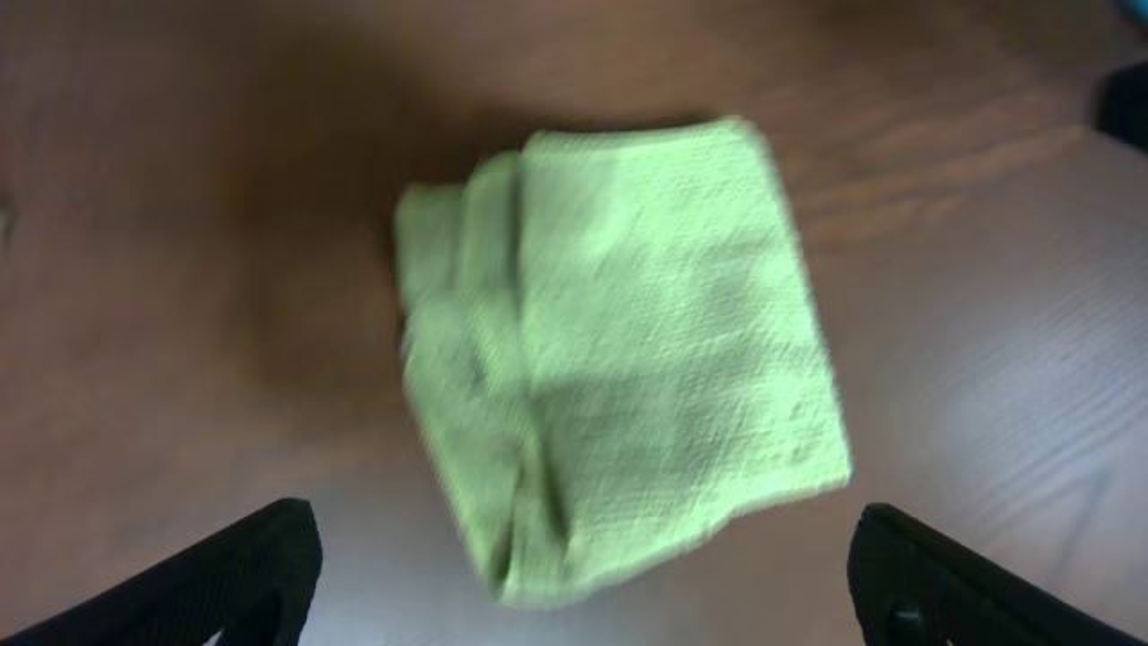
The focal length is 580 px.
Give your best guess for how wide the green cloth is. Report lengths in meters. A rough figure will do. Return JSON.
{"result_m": 0.17}
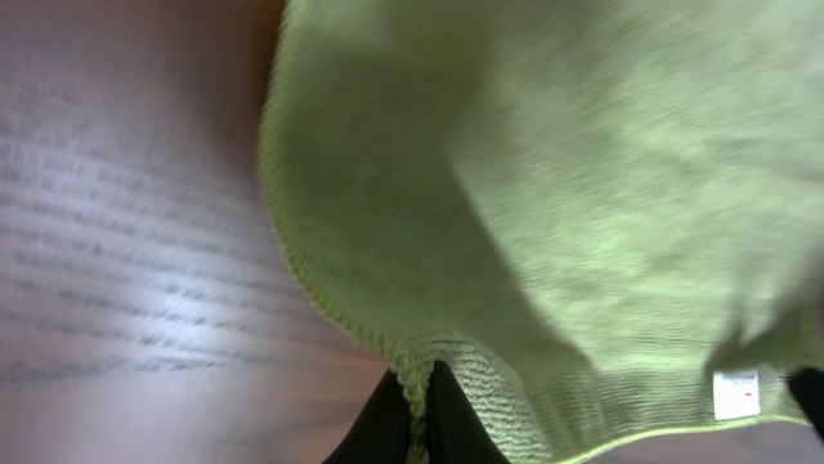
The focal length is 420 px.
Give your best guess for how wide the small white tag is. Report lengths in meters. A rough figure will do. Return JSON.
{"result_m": 0.02}
